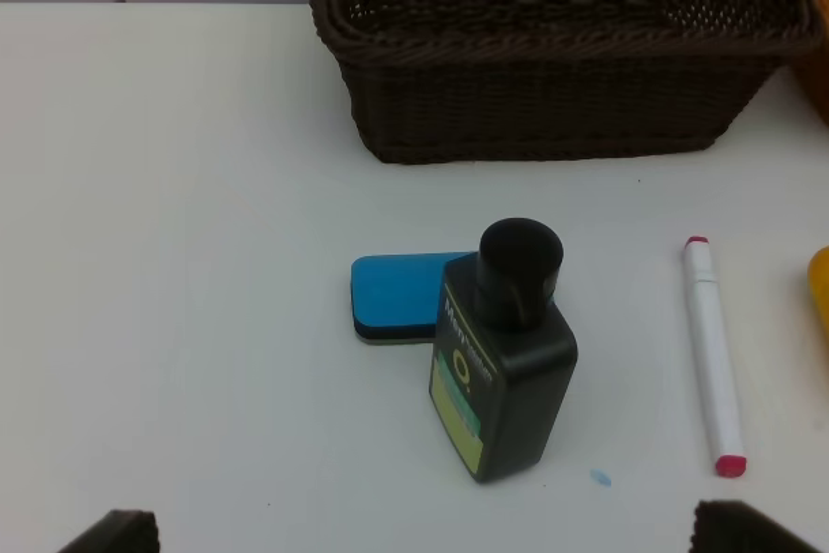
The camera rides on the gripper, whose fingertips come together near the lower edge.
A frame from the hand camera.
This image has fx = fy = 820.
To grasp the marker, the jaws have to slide right.
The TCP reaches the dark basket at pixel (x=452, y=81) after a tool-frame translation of one inch right, one inch up and fifteen inches forward.
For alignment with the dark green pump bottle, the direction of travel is right.
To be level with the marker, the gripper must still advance thirteen inches.
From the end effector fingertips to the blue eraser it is thirteen inches.
